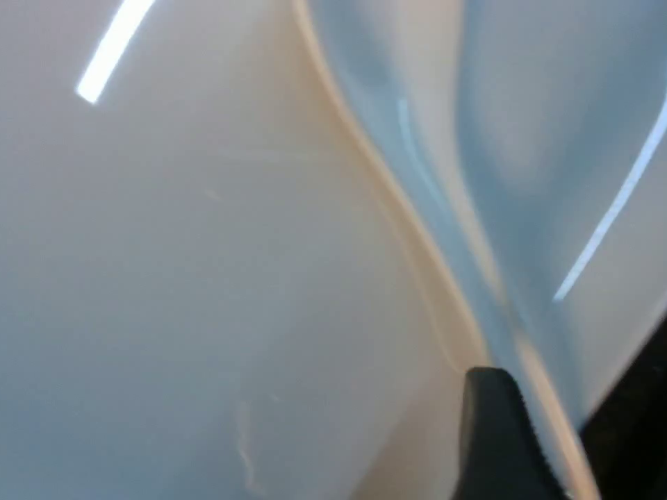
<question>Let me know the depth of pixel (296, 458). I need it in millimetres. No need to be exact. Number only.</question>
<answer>145</answer>
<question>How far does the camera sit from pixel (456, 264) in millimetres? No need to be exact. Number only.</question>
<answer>143</answer>
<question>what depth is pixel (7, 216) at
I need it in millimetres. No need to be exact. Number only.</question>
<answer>132</answer>
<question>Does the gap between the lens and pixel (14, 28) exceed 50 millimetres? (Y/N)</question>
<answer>Y</answer>
